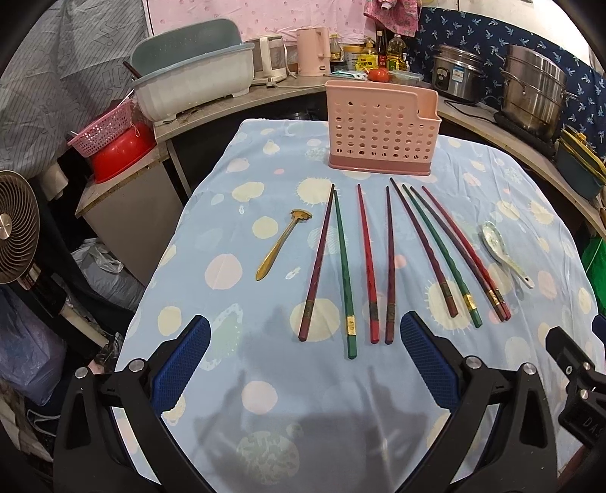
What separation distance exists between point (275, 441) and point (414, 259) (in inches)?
9.26

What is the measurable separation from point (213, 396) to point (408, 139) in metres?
0.419

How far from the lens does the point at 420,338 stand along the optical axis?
0.088 meters

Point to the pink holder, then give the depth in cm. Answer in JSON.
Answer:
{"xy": [381, 131], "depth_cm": 31.7}

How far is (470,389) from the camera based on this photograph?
0.049 meters

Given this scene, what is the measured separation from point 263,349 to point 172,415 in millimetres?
114

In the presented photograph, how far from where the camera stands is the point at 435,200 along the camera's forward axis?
31.1cm

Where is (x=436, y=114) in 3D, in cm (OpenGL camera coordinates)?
(22.5, 22.3, -30.3)

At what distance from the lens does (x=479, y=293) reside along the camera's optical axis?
0.208 meters

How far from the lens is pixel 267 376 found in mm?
176

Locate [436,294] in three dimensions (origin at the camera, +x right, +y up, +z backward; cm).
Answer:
(14.2, -5.2, -21.6)

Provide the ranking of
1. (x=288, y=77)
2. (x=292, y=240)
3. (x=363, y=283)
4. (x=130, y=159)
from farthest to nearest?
1. (x=288, y=77)
2. (x=130, y=159)
3. (x=292, y=240)
4. (x=363, y=283)

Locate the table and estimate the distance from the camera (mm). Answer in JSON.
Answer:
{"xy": [265, 436], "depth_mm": 139}

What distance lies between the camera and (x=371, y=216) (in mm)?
300

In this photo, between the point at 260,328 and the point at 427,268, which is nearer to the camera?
the point at 260,328

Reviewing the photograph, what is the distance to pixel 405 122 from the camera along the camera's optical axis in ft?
0.973

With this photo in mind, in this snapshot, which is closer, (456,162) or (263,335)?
(263,335)

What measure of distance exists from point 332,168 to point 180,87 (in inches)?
21.23

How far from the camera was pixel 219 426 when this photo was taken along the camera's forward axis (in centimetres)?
14.3
